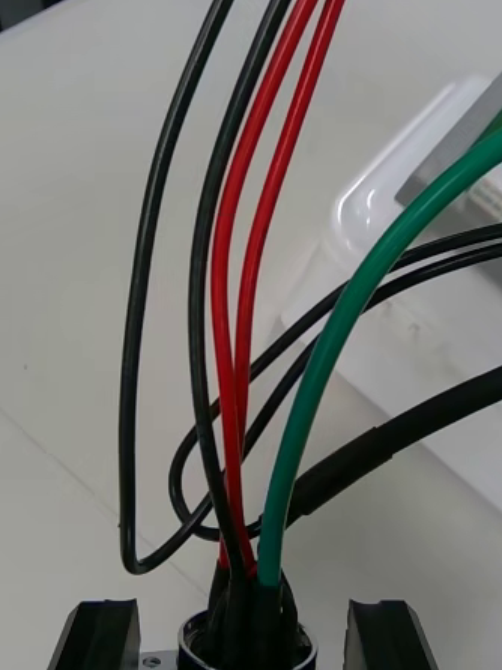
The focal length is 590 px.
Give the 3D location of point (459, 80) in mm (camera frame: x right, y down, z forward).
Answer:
(164, -202, 468)

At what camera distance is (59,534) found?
26.5 cm

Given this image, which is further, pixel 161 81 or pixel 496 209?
pixel 161 81

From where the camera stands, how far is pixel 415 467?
0.31m

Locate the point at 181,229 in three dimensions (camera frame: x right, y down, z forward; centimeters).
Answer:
(-4.0, -6.1, 34.5)

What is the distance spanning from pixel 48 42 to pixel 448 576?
15.92 inches

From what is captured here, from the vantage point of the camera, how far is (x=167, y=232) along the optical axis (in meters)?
0.34

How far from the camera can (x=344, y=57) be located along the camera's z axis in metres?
0.45

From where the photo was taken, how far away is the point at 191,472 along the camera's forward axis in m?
0.28

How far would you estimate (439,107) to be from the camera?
0.32 m

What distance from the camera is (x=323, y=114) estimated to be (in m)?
0.41

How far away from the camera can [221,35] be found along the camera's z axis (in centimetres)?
42.2

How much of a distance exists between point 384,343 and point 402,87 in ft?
0.82

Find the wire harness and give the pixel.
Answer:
(245, 583)

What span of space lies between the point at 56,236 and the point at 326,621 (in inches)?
9.71

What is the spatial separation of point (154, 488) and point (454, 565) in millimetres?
157

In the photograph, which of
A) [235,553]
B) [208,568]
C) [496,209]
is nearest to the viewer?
[235,553]

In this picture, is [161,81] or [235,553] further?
[161,81]
